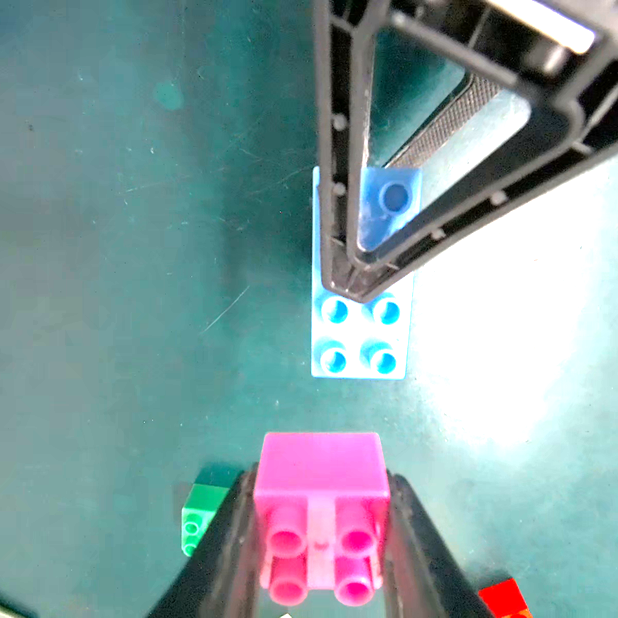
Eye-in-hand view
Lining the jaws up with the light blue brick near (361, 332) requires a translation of 0.5 in to the right and 0.8 in up.
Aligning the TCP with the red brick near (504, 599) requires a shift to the right.
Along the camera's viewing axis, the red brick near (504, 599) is 9.2 in out.
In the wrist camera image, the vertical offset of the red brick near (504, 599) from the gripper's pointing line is 7.4 in down.
